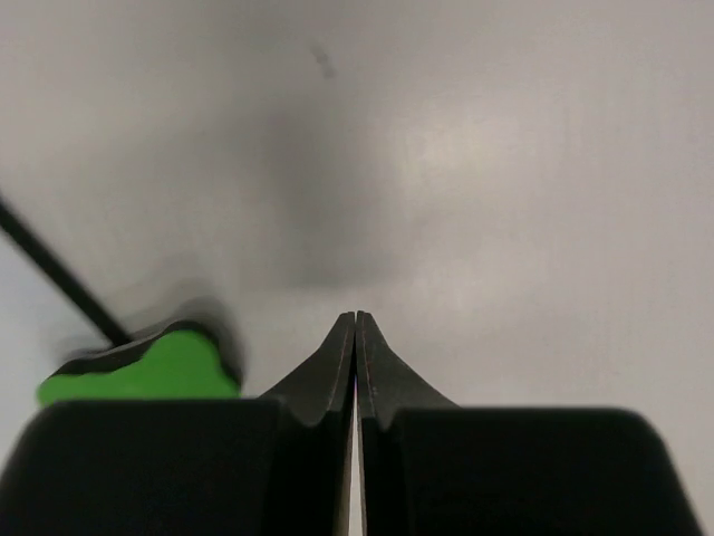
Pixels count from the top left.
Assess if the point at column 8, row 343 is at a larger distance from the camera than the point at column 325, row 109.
Yes.

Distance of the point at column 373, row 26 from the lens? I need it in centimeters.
14.3

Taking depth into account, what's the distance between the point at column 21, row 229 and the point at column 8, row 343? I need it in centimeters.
5.1

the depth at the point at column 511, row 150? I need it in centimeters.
15.9

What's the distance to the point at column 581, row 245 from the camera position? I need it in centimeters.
17.4

